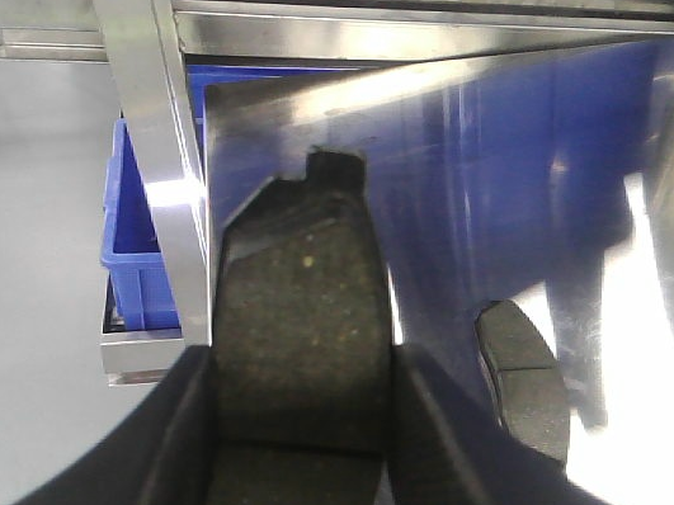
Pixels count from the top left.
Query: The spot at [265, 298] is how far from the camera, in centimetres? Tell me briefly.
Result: From the lens, the spot at [265, 298] is about 10.8cm away.
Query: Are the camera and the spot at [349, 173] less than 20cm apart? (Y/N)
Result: Y
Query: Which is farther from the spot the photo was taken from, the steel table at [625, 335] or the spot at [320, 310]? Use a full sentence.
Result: Comparing the spot at [320, 310] and the steel table at [625, 335], the more distant object is the steel table at [625, 335].
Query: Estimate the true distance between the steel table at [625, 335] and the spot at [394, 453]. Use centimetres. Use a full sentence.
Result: A string stretched from the steel table at [625, 335] to the spot at [394, 453] would measure 31.4cm.
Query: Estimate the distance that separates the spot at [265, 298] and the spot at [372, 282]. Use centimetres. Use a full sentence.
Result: distance from the spot at [265, 298] to the spot at [372, 282] is roughly 1.9cm
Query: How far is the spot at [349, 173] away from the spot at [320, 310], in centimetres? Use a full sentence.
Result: The distance separating the spot at [349, 173] and the spot at [320, 310] is roughly 2.5cm.
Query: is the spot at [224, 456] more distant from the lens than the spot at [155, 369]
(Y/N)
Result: N
